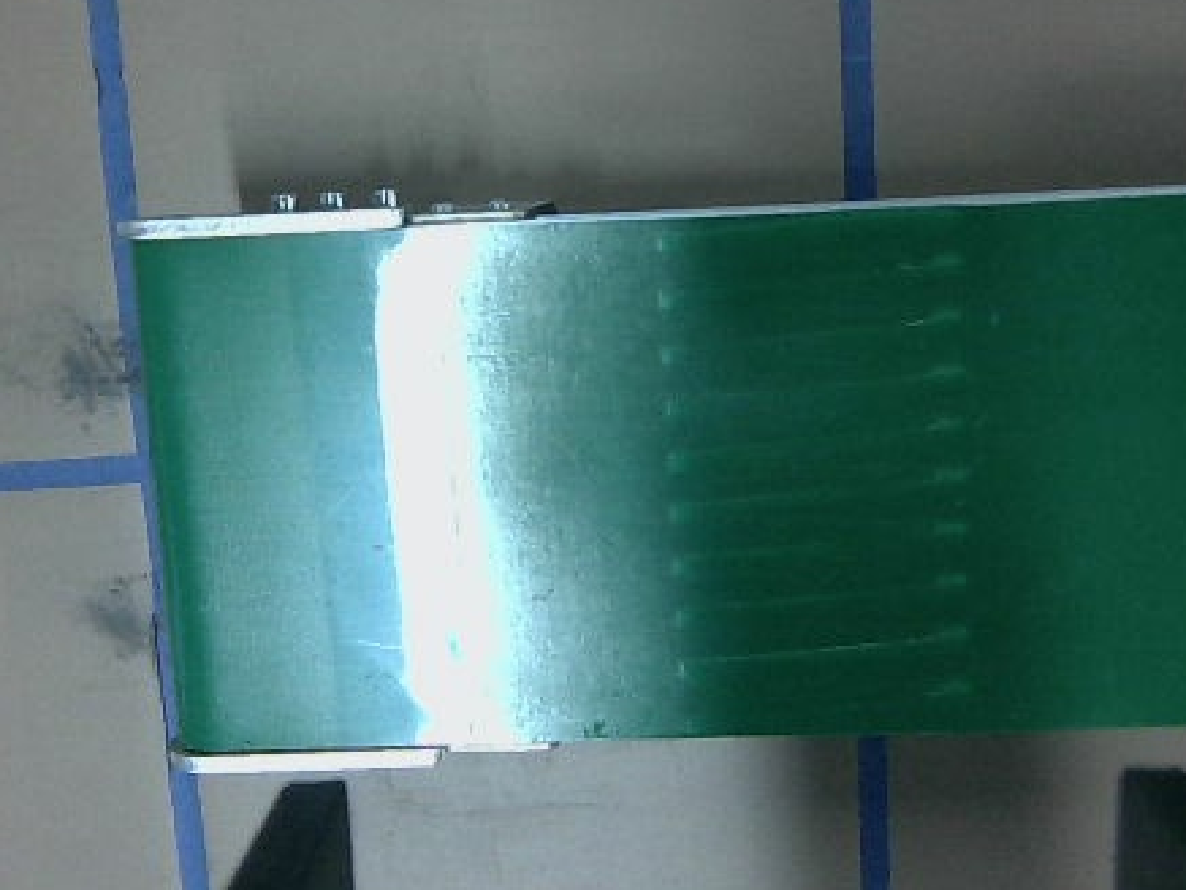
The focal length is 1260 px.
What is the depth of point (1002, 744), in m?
0.430
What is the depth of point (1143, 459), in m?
0.347
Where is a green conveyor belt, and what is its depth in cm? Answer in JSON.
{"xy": [1062, 459], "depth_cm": 34.8}
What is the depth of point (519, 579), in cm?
35.8
